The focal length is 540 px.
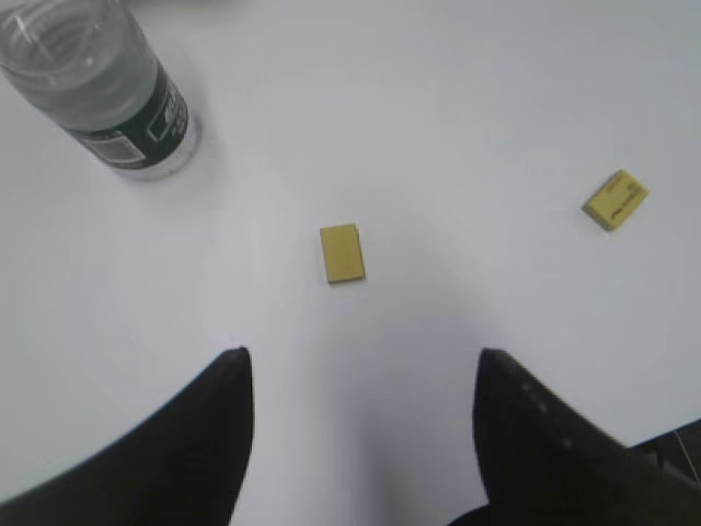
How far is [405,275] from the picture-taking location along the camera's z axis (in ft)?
1.043

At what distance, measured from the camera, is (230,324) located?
310 mm

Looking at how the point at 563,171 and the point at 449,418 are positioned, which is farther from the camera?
the point at 563,171

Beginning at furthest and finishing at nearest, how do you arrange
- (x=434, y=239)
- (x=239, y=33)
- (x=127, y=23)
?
(x=239, y=33), (x=434, y=239), (x=127, y=23)

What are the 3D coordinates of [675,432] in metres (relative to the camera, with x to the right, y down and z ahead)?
(0.184, 0.107, 0.309)

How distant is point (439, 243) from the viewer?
322 millimetres

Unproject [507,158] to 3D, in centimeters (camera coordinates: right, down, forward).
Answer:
(9.7, -5.3, 33.5)

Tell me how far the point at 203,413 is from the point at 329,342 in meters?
0.222

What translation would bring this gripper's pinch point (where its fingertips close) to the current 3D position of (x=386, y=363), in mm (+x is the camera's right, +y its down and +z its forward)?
(18, 36, 186)

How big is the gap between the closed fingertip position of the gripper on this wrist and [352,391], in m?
0.190

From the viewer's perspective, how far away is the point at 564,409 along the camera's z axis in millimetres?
91

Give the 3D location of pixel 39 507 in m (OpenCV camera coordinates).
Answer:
(-0.036, 0.031, 0.063)

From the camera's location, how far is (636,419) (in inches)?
11.88

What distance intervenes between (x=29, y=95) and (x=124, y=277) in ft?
0.384

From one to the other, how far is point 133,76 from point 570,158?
25.1 centimetres

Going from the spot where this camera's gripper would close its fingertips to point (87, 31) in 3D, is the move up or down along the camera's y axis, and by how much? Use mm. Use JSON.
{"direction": "up", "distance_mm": 118}

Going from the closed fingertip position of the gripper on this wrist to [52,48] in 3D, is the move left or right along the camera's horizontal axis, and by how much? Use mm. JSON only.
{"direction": "left", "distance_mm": 122}

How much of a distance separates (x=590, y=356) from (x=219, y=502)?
0.266 m

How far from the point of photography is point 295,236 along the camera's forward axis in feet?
1.058

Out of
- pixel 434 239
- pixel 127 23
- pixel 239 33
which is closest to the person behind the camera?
pixel 127 23

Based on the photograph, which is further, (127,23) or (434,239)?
(434,239)

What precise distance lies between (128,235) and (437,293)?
0.186 m

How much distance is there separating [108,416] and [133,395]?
0.017 metres

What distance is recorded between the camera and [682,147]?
338mm

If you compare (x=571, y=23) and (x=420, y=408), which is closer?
(x=420, y=408)

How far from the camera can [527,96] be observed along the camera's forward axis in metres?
0.345

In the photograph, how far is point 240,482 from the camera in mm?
109
